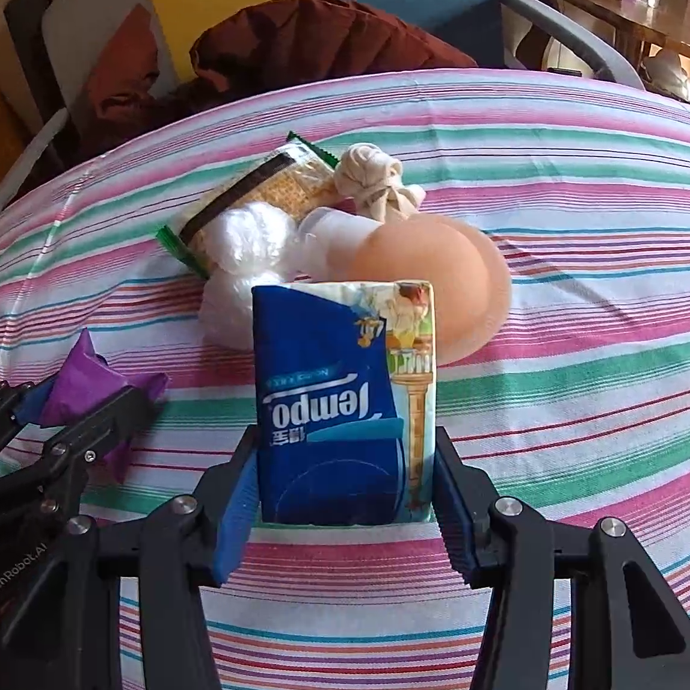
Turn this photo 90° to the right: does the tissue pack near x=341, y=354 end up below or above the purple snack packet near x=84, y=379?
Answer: below
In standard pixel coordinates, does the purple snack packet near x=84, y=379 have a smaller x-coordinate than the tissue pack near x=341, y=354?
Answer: yes
